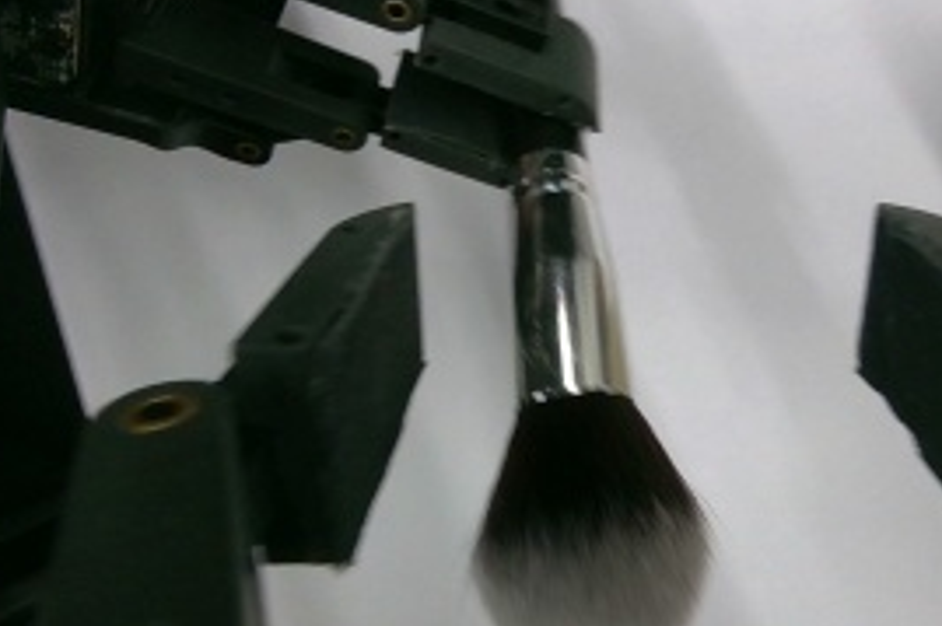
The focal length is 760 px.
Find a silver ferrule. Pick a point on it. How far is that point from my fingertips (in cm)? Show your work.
Where the fingertips would meet: pixel (636, 253), depth ~ 11.2 cm
Silver ferrule: pixel (569, 337), depth ~ 12.7 cm
Ahead = object depth - fingertip depth = 12.7 - 11.2 = 1.5 cm
Right of the fingertips ~ -1.0 cm
Down from the fingertips ~ 1.5 cm
Straight-line distance = sqrt(ahead**2 + right**2 + down**2) = sqrt(1.5**2 + (-1.0)**2 + 1.5**2) = 2.3 cm
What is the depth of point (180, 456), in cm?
6.1
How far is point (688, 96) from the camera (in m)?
0.25
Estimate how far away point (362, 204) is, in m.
0.24
